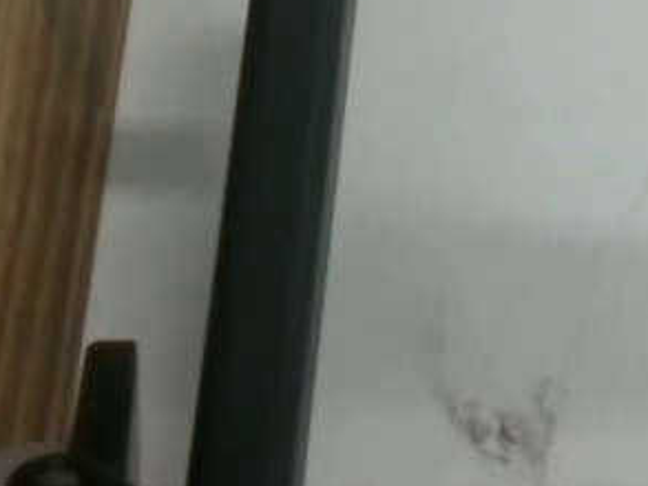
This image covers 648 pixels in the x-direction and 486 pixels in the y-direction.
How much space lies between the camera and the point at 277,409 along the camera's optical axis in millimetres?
187

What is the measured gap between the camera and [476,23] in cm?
26.3

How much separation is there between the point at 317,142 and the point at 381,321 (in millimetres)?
71

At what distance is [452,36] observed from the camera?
0.264m

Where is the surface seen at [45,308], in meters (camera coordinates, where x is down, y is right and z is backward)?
(0.012, -0.050, -0.239)

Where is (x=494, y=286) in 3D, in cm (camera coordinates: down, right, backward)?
(0.8, 3.1, -25.4)

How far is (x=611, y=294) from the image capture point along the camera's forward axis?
9.89 inches

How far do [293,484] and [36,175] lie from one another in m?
0.075

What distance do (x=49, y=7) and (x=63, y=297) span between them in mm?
55

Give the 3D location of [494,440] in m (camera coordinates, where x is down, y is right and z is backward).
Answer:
(0.036, 0.030, -0.250)

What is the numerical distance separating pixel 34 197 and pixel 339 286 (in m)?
0.063

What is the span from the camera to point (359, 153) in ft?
0.860

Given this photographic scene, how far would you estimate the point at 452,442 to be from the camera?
25.1cm

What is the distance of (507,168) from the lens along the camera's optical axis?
0.846 ft

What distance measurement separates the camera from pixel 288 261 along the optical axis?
0.621 ft

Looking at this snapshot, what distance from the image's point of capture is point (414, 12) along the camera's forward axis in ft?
0.871

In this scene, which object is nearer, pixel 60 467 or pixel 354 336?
pixel 60 467

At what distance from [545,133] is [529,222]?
0.017 m

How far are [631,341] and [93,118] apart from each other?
108mm

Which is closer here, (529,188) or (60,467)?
(60,467)
